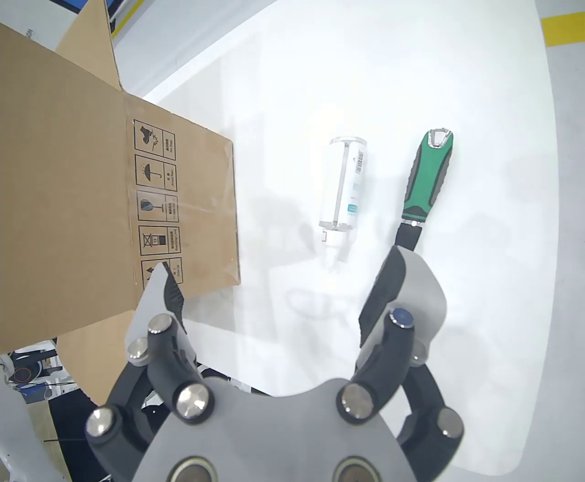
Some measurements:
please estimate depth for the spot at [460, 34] 19 cm or so.
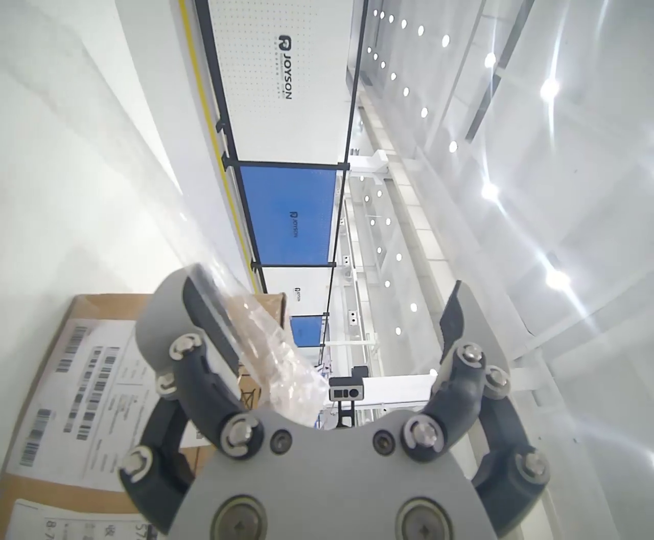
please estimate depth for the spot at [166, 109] 134 cm or so.
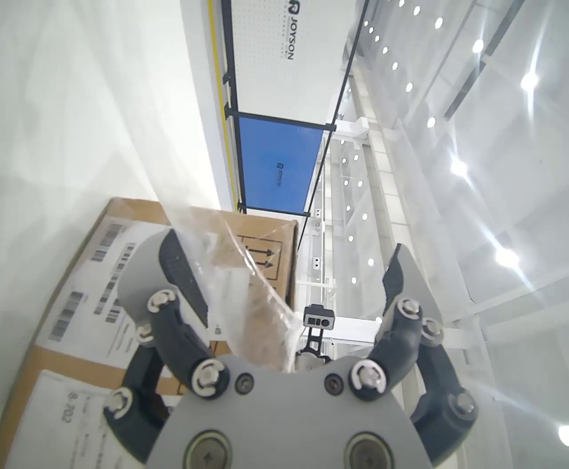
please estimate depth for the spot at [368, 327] 658 cm or so.
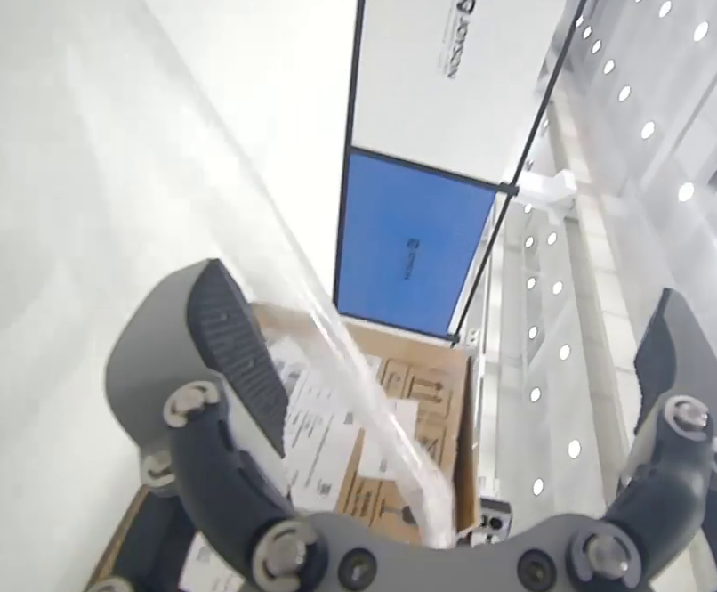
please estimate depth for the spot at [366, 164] 266 cm or so.
